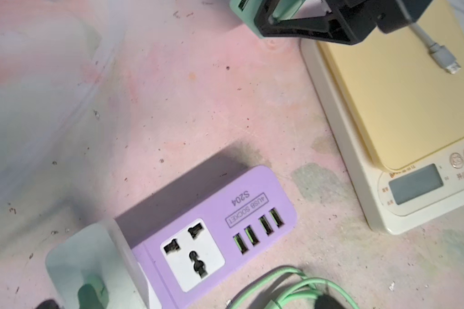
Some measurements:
If the picture were rotated 270 degrees clockwise, would the strip at (x=209, y=237) appear above or below the white adapter at (x=117, y=262)?
[a] above
[b] below
Answer: a
If the strip at (x=209, y=237) and the white adapter at (x=117, y=262) are sorted by x with reverse=True, which ends up last, the white adapter at (x=117, y=262) or the strip at (x=209, y=237)?
[a] the white adapter
[b] the strip
Answer: a
